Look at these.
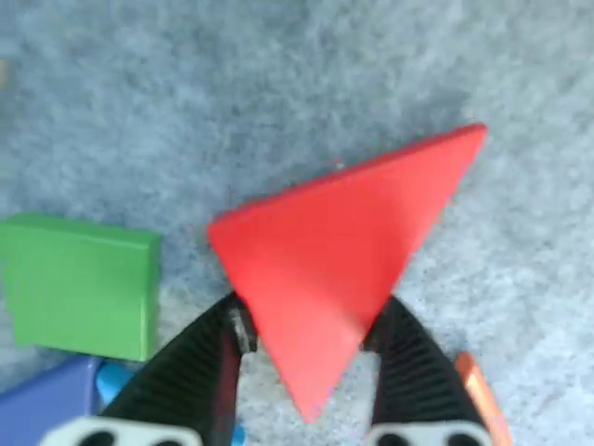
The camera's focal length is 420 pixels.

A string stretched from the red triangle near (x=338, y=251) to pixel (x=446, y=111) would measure 41 mm.
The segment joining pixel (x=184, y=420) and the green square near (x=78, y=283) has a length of 46 mm.
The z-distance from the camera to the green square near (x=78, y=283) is 102 mm.
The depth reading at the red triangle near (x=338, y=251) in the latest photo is 102 mm.
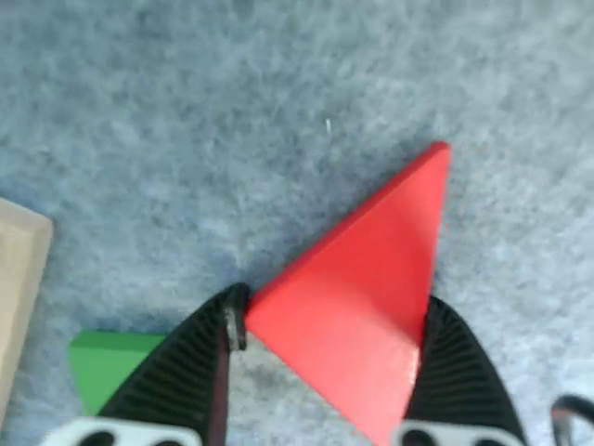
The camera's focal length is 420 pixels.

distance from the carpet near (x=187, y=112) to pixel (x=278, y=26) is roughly 29 mm
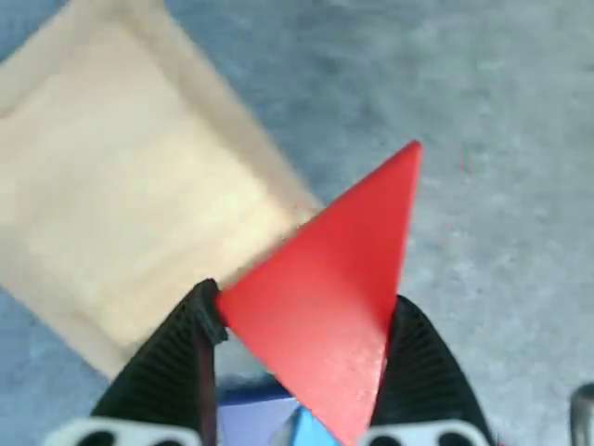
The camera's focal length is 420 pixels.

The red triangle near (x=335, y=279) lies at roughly 108 mm from the camera.
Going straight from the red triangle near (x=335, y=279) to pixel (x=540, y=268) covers 124 mm.
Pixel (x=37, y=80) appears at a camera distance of 152 mm.
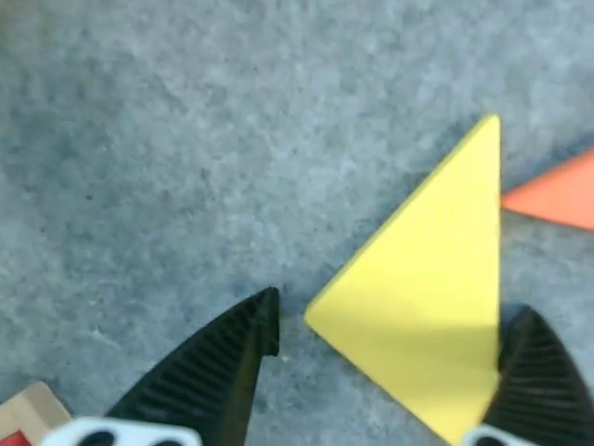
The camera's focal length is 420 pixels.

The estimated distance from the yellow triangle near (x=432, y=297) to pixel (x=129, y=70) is 101 mm.
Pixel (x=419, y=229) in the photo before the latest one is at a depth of 178 mm.
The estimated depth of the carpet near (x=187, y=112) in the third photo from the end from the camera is 100 mm.
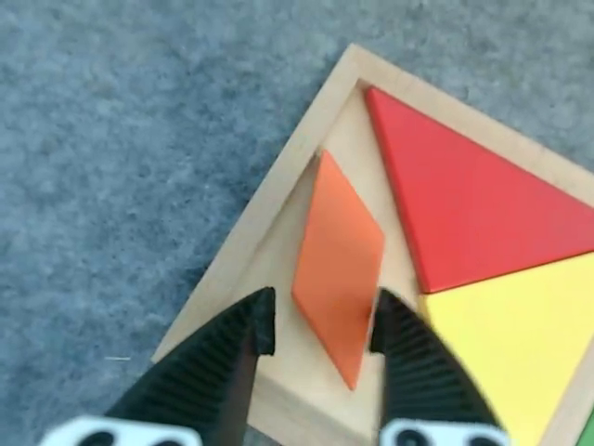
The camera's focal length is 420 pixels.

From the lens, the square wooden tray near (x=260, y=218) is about 134 mm away.
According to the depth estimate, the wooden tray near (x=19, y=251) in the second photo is 104 mm from the camera.
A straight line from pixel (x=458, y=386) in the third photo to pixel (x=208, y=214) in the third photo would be 116 mm long.
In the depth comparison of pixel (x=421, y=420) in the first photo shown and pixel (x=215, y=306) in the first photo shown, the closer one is pixel (x=421, y=420) in the first photo shown.
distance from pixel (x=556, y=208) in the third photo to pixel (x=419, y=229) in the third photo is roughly 59 mm
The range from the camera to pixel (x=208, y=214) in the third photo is 170 mm.
